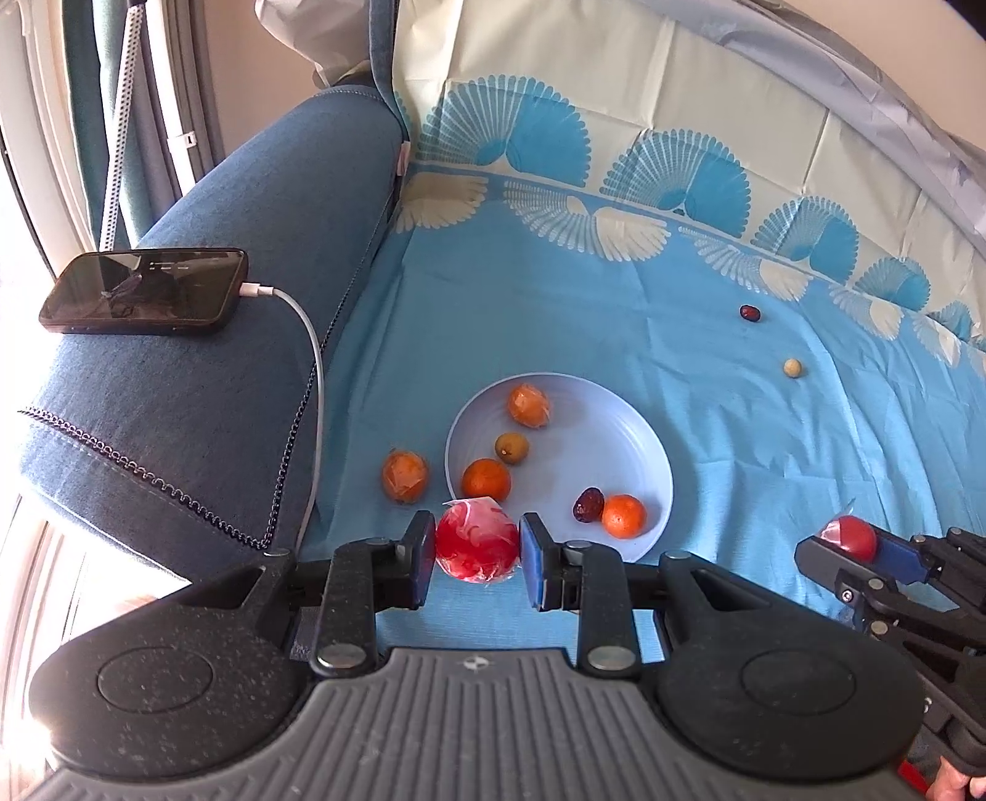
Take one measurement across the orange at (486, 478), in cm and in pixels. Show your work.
Real size ≈ 3.8 cm
Edges: (462, 475), (511, 482)
Apparent size = √((511 - 462)² + (482 - 475)²) = 49 px
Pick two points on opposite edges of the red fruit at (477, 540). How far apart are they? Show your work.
Real size ≈ 2.7 cm
Edges: (477, 498), (477, 582)
Apparent size = 582 - 498 = 84 px
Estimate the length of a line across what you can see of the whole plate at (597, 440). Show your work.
Real size ≈ 19.8 cm
Edges: (459, 412), (671, 503)
Apparent size = √((671 - 459)² + (503 - 412)²) = 231 px
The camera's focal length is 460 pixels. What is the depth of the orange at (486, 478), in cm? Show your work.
Depth = focal length · real size / apparent size = 460 · 3.8 / 49 = 35.7 cm
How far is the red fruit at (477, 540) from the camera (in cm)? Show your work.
Depth = focal length · real size / apparent size = 460 · 2.7 / 84 = 14.8 cm
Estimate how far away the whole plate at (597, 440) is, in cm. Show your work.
Depth = focal length · real size / apparent size = 460 · 19.8 / 231 = 39.4 cm
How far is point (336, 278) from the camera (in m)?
0.412
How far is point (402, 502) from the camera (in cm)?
34.7
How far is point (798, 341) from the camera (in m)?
0.556
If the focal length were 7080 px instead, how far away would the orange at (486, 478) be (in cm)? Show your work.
Depth = focal length · real size / apparent size = 7080 · 3.8 / 49 = 549.1 cm
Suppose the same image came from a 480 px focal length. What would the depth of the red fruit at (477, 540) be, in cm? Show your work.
Depth = focal length · real size / apparent size = 480 · 2.7 / 84 = 15.4 cm
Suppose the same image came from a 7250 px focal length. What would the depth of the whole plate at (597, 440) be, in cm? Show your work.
Depth = focal length · real size / apparent size = 7250 · 19.8 / 231 = 621.4 cm
